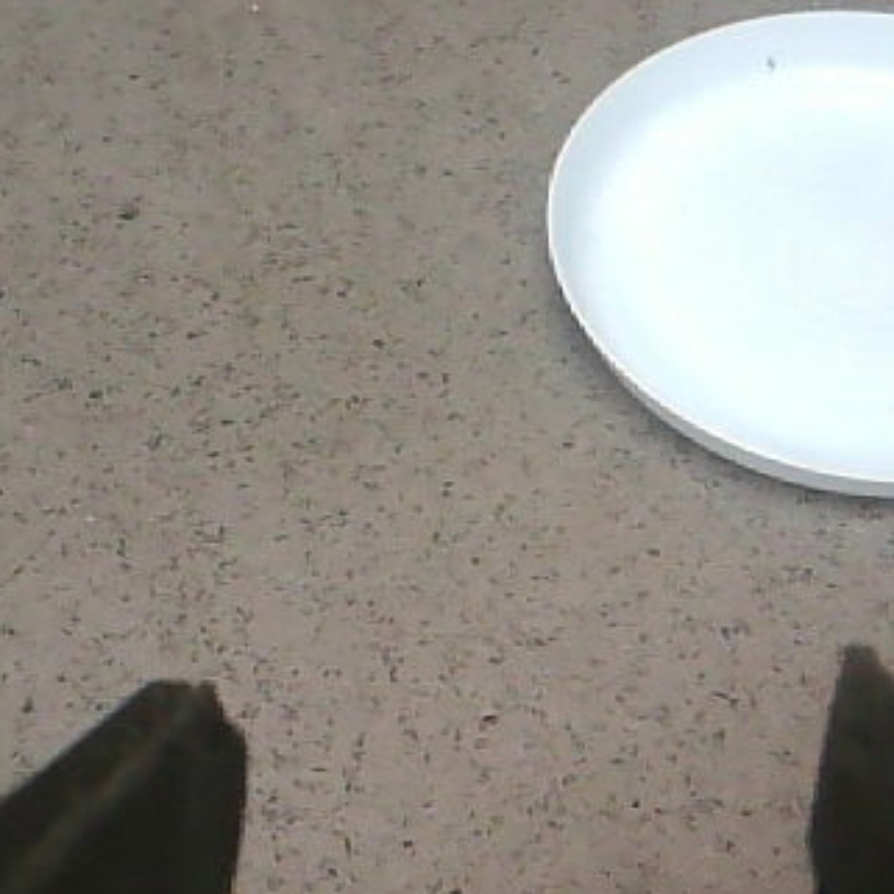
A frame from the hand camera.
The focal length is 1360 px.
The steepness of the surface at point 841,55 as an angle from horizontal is 34 deg.
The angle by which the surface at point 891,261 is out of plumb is 89 deg.
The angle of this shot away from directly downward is 36 deg.
